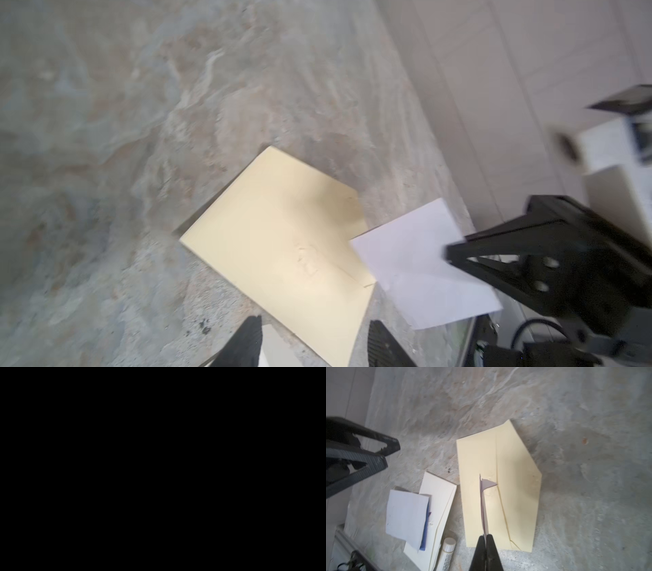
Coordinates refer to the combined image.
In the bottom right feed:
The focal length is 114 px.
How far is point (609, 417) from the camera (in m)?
0.164
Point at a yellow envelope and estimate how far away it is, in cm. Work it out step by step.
Position in the image: (516, 490)
Edges: (460, 491), (541, 484)
Size in the image = √((541 - 460)² + (491 - 484)²) = 81 px
Real size ≈ 16.0 cm
Depth = focal length · real size / size in the image = 114 · 16.0 / 81 = 22.5 cm
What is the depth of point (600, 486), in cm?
16.2
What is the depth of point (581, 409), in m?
0.179
